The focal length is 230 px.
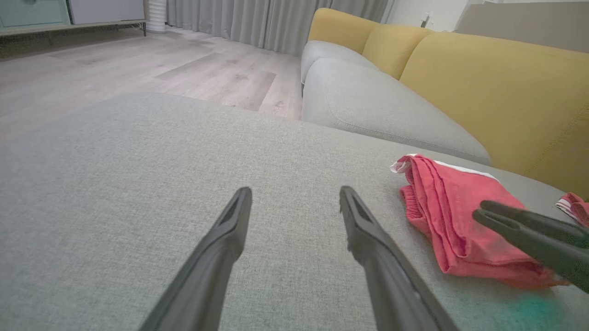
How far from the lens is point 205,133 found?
31.3 cm

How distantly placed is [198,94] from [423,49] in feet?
4.525

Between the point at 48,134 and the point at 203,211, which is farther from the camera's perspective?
the point at 48,134

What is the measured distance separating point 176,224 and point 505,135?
0.936 meters

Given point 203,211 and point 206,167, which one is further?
point 206,167

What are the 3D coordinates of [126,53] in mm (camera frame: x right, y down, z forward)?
(-1334, -976, 1724)

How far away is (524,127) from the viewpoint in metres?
0.638

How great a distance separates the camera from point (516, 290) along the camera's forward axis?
0.209m

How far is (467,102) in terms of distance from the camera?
34.50 inches

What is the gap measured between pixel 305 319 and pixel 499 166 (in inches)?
33.30

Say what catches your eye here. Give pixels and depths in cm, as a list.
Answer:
- garment (451, 216): 20.5 cm

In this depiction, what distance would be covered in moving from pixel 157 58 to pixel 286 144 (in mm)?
2032

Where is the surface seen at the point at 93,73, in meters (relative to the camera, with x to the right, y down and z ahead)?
(-1.213, -0.618, 1.294)

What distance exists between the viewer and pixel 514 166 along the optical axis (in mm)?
653

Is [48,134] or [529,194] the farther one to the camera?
[529,194]

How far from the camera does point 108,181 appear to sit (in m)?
0.210

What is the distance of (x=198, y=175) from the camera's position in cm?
24.0

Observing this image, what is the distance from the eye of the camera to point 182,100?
1.340 ft
